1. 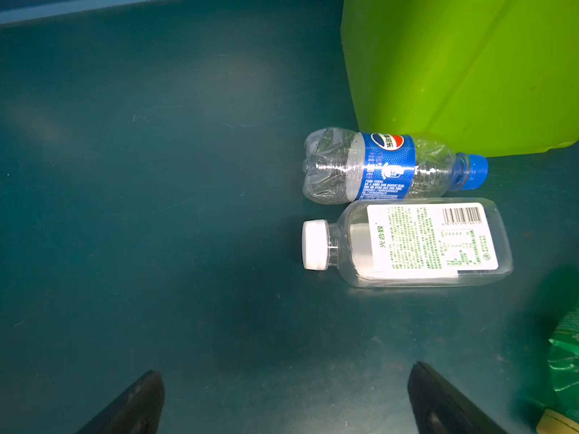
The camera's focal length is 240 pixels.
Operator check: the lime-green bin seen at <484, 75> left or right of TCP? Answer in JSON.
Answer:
{"answer": "right"}
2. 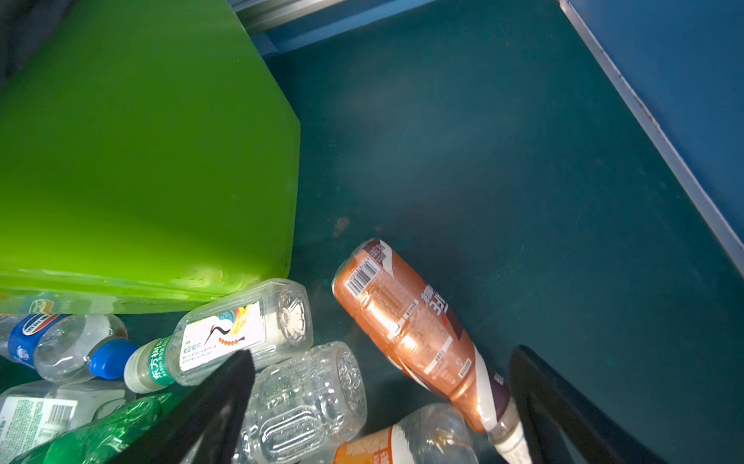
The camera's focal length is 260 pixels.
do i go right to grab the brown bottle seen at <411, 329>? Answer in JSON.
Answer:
{"answer": true}
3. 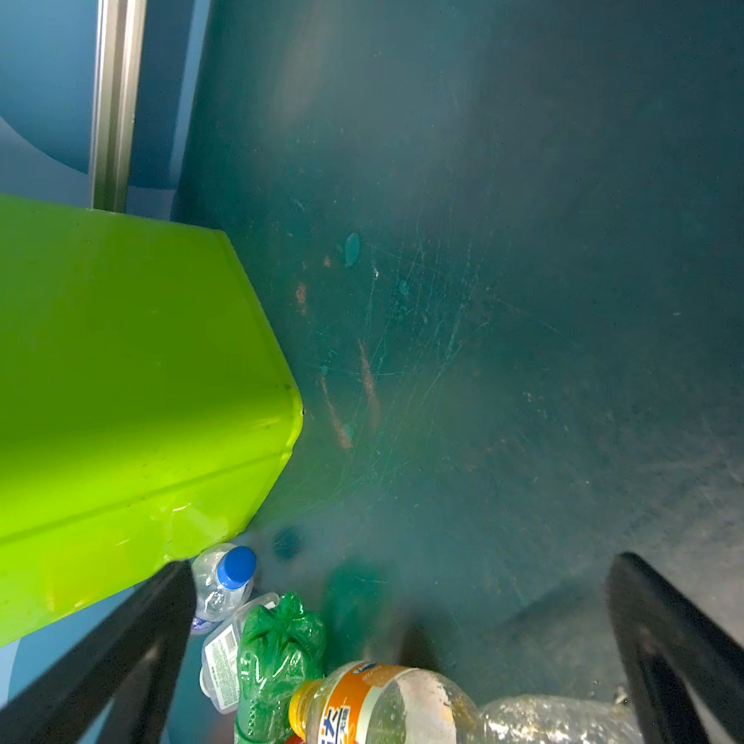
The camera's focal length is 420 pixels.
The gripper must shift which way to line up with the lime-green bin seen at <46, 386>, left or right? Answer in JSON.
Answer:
{"answer": "left"}
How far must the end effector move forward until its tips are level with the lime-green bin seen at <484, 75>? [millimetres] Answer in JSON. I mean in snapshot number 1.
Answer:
{"answer_mm": 128}
